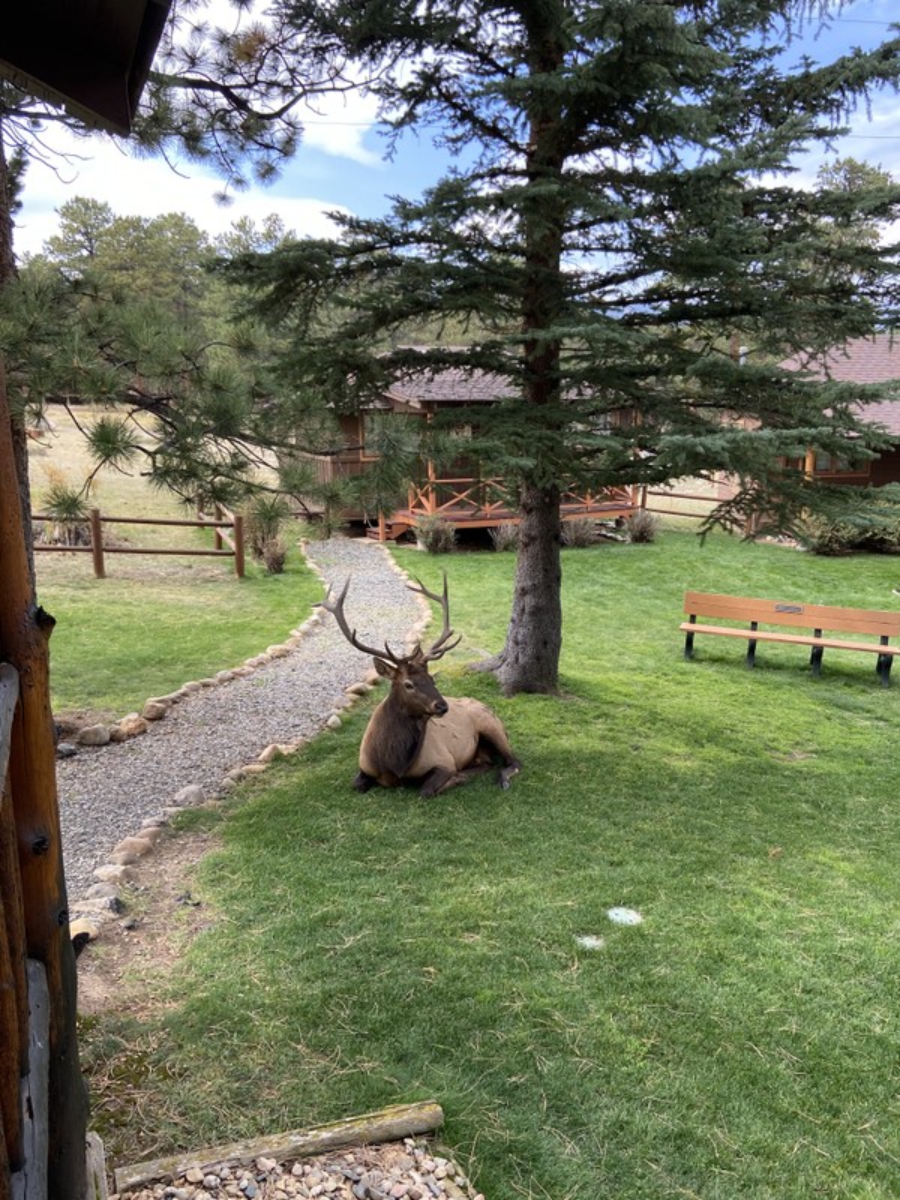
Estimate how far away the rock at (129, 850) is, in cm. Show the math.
Edges: (112, 861), (149, 839)
Actual size ≈ 25.0 cm
Apparent size = √((149 - 112)² + (861 - 839)²) = 43 px
Focal length ≈ 760 px
Depth = focal length × actual size / apparent size = 760 × 25.0 / 43 = 441.9 cm
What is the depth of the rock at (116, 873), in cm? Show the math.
Edges: (93, 872), (133, 874)
Actual size ≈ 22.1 cm
Apparent size = √((133 - 93)² + (874 - 872)²) = 40 px
Depth = focal length × actual size / apparent size = 760 × 22.1 / 40 = 419.9 cm
